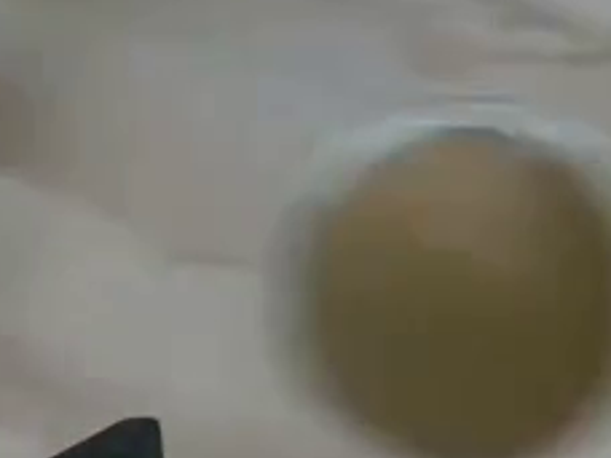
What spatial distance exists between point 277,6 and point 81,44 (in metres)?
0.06

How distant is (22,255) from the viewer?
0.28 metres

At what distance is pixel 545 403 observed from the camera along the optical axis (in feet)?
0.78

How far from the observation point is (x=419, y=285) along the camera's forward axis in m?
0.24

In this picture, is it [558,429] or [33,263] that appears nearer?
[558,429]

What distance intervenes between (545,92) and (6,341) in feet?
0.61

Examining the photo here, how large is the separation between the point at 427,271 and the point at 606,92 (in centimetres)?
6.7

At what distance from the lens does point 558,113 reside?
0.742 feet

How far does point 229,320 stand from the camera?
262mm

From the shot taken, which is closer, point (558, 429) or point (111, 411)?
point (558, 429)

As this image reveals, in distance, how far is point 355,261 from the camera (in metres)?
0.25

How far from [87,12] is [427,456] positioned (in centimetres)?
16.4

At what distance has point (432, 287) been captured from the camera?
24.2cm

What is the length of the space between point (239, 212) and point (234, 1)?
0.193 feet

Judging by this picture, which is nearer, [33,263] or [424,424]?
[424,424]

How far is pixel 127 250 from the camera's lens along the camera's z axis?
0.884 ft

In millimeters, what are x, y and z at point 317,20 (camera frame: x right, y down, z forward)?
(4, -56, 242)

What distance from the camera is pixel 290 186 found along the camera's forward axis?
9.88 inches

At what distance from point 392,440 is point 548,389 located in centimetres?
4.8

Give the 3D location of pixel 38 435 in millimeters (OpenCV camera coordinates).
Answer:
(-88, 69, 289)

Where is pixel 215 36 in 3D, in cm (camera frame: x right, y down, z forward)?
(-2.5, -5.4, 25.2)
